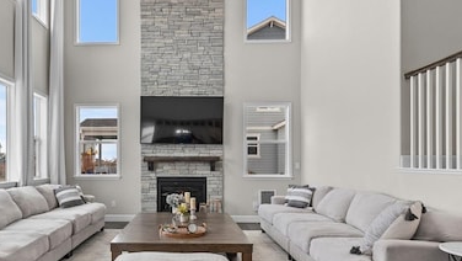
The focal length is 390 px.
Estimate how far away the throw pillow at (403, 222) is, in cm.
289.1
